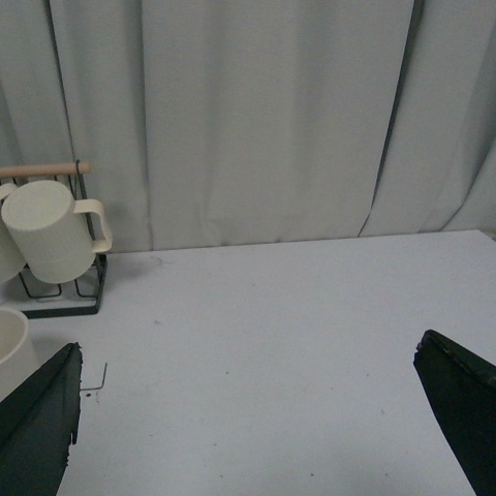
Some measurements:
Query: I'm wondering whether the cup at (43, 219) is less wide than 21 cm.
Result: yes
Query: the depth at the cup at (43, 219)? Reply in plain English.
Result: The estimated depth of the cup at (43, 219) from the camera is 42.1 cm.
